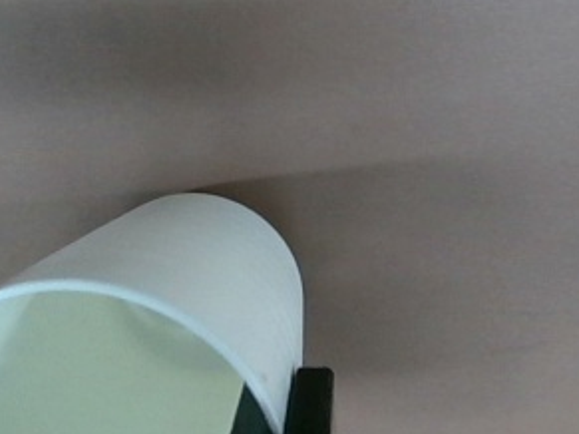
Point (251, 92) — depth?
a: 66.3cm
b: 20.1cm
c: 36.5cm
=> b: 20.1cm
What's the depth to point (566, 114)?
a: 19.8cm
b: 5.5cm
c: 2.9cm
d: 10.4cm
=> a: 19.8cm
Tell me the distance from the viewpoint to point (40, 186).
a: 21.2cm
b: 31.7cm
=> a: 21.2cm
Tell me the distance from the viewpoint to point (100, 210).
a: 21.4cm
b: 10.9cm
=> a: 21.4cm
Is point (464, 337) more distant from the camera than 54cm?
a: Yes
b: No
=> b: No
